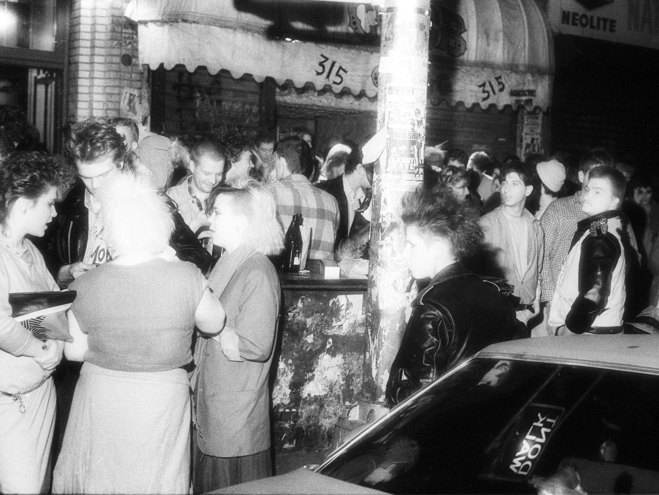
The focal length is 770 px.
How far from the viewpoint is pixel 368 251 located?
6.44m

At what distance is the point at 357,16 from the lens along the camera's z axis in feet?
29.7

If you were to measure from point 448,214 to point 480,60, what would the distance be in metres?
6.61

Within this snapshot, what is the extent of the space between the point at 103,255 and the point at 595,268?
9.90 ft

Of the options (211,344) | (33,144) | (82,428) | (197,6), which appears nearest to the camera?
(82,428)

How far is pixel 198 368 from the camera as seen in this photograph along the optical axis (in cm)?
403

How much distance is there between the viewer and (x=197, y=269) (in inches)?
138

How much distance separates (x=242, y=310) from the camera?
12.7 ft

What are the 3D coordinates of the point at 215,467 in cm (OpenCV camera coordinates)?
(-58, 113, 392)

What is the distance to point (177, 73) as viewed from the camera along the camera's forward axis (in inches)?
347

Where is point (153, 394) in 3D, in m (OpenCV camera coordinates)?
(-0.77, 0.64, 3.34)

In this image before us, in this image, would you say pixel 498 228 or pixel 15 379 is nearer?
pixel 15 379

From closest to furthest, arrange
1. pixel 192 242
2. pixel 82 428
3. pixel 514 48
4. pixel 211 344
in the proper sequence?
pixel 82 428 → pixel 211 344 → pixel 192 242 → pixel 514 48

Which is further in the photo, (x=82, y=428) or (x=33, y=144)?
(x=33, y=144)

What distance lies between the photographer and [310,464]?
4765 millimetres

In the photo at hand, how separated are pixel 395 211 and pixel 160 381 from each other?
5.96 feet

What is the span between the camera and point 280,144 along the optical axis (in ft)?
22.8

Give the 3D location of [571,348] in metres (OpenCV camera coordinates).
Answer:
(0.95, 0.40, 3.03)

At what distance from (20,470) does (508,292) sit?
97.8 inches

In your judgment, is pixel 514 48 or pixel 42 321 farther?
pixel 514 48

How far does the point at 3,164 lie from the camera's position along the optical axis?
379 cm

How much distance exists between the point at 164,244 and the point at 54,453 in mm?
1775

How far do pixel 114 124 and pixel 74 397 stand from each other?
2.91 m
